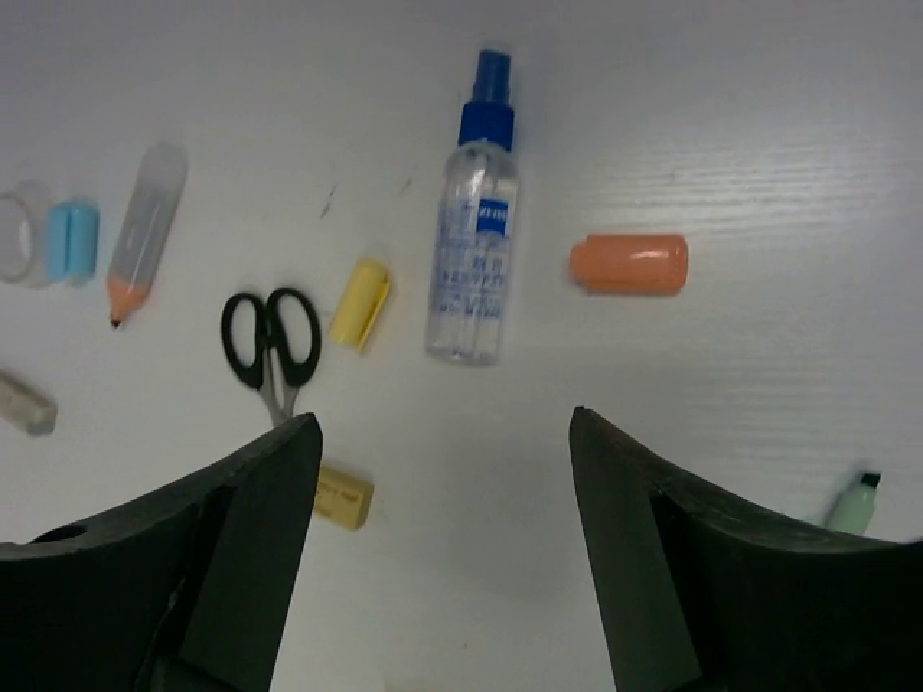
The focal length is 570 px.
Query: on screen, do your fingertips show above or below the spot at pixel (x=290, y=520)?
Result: above
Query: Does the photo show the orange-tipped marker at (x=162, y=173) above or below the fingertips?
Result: above
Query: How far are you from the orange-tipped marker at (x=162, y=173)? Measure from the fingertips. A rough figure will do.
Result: approximately 24 cm
